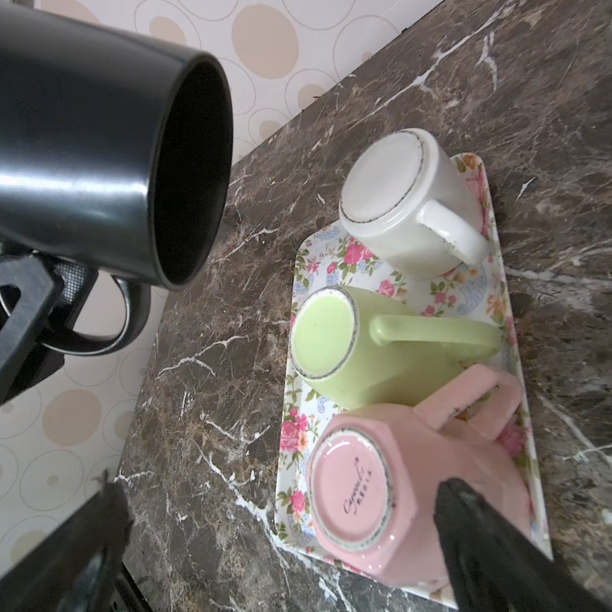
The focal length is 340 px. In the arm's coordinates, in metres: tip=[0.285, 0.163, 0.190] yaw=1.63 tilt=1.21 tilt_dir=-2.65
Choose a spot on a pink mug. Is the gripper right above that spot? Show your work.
Pink mug: at (388, 449)
Going straight down, the gripper lands at: (412, 509)
Error right in the image ≈ -0.007 m
Error up in the image ≈ 0.021 m
Image right, in the arm's axes = (cos(yaw), sin(yaw)) = (cos(1.63), sin(1.63)) = (-0.059, 0.998)
Image up, in the arm's axes = (-sin(yaw), cos(yaw)) = (-0.998, -0.059)
Move = error right · image right + error up · image up = -0.007 · (-0.059, 0.998) + 0.021 · (-0.998, -0.059) = (-0.021, -0.008) m
New position = tip + move = (0.285, 0.163) + (-0.021, -0.008) = (0.264, 0.155) m
Distance to move = √((-0.021)² + (-0.008)²) = 0.022 m
Lined up (within 0.02 m)? 0.022 ≥ 0.02, so no
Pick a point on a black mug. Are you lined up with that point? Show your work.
Black mug: at (45, 128)
Going straight down, the gripper lands at: (412, 509)
Error right in the image ≈ -0.009 m
Error up in the image ≈ 0.084 m
Image right, in the arm's axes = (cos(yaw), sin(yaw)) = (cos(1.63), sin(1.63)) = (-0.059, 0.998)
Image up, in the arm's axes = (-sin(yaw), cos(yaw)) = (-0.998, -0.059)
Move = error right · image right + error up · image up = -0.009 · (-0.059, 0.998) + 0.084 · (-0.998, -0.059) = (-0.083, -0.014) m
New position = tip + move = (0.285, 0.163) + (-0.083, -0.014) = (0.202, 0.149) m
Distance to move = √((-0.083)² + (-0.014)²) = 0.084 m
Lined up (within 0.02 m)? 0.084 ≥ 0.02, so no
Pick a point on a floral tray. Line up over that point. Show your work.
Floral tray: at (334, 260)
Going straight down, the gripper lands at: (412, 509)
Error right in the image ≈ -0.107 m
Error up in the image ≈ 0.233 m
Image right, in the arm's axes = (cos(yaw), sin(yaw)) = (cos(1.63), sin(1.63)) = (-0.059, 0.998)
Image up, in the arm's axes = (-sin(yaw), cos(yaw)) = (-0.998, -0.059)
Move = error right · image right + error up · image up = -0.107 · (-0.059, 0.998) + 0.233 · (-0.998, -0.059) = (-0.226, -0.121) m
New position = tip + move = (0.285, 0.163) + (-0.226, -0.121) = (0.059, 0.042) m
Distance to move = √((-0.226)² + (-0.121)²) = 0.256 m
Lined up already (within 0.02 m)? 0.256 ≥ 0.02, so no
